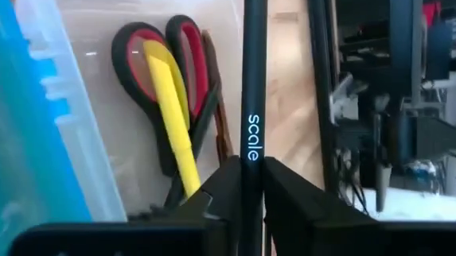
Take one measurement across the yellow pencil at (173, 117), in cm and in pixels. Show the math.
True size ≈ 1.6 cm
Endpoints: (163, 120), (188, 113)
Size in pixels = √((188 − 163)² + (120 − 113)²) = 26 px
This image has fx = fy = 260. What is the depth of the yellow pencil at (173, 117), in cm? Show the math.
Depth = focal length × true size / size in pixels = 260 × 1.6 / 26 = 16.0 cm
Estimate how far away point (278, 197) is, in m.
0.080
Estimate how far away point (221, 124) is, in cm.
21.9
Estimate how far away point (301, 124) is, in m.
0.391
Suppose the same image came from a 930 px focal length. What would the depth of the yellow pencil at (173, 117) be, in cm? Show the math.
Depth = focal length × true size / size in pixels = 930 × 1.6 / 26 = 57.2 cm
